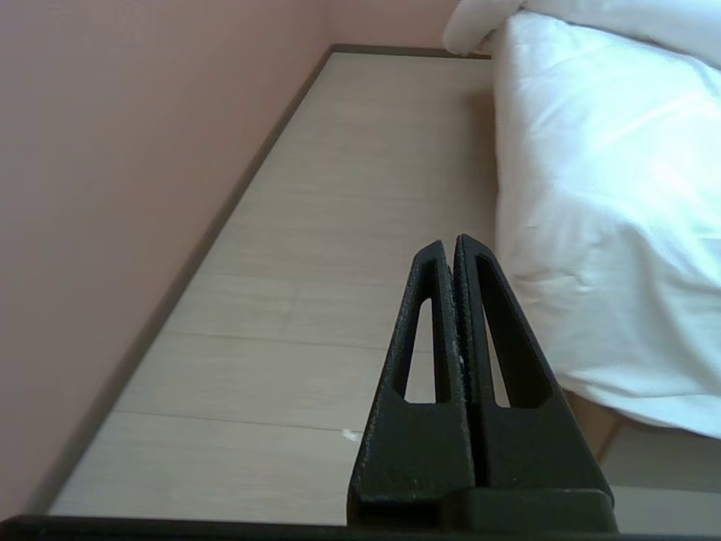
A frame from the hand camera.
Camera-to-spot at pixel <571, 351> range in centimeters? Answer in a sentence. The spot at pixel <571, 351> is at a depth of 53.4 centimeters.
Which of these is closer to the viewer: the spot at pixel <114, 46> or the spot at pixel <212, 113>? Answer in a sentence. Measured from the camera, the closer of the spot at pixel <114, 46> and the spot at pixel <212, 113> is the spot at pixel <114, 46>.
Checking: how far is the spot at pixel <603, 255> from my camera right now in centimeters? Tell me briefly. The spot at pixel <603, 255> sits 45.4 centimeters from the camera.
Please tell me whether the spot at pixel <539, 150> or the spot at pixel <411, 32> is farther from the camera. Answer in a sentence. When the spot at pixel <539, 150> and the spot at pixel <411, 32> are compared by camera distance, the farther is the spot at pixel <411, 32>.
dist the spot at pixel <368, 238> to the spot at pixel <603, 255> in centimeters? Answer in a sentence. Between the spot at pixel <368, 238> and the spot at pixel <603, 255>, the distance is 87.2 centimeters.
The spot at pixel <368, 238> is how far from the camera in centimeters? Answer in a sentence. The photo places the spot at pixel <368, 238> at a depth of 129.7 centimeters.
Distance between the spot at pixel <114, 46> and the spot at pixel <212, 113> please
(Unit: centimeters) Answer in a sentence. The spot at pixel <114, 46> and the spot at pixel <212, 113> sit about 37.7 centimeters from each other.
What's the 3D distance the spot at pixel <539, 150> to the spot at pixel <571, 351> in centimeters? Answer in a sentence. A string stretched from the spot at pixel <539, 150> to the spot at pixel <571, 351> would measure 23.5 centimeters.
